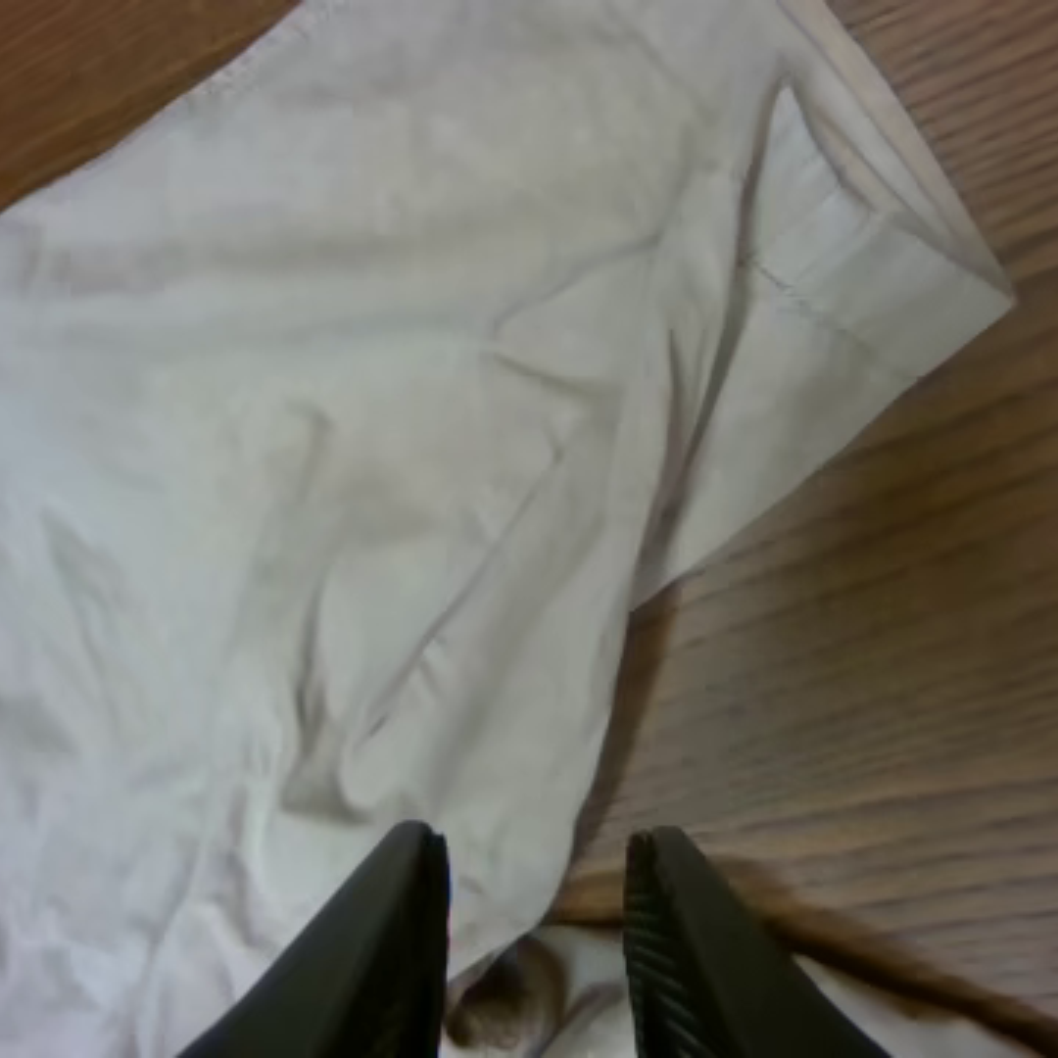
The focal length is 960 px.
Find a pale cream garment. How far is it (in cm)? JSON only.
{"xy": [133, 603], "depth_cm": 30.3}
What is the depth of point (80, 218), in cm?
28.5
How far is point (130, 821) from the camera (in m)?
0.32
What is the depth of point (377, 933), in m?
0.07
